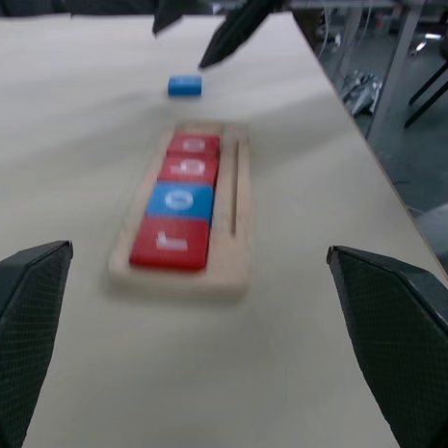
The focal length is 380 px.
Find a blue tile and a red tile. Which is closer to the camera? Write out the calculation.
Blue tile: pixel (172, 199), depth ≈ 17.6 cm
Red tile: pixel (169, 243), depth ≈ 15.2 cm
Compare the depths: 15.2 < 17.6
Closer to the camera: red tile
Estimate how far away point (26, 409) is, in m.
0.069
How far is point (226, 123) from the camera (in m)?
0.261
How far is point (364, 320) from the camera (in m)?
0.084
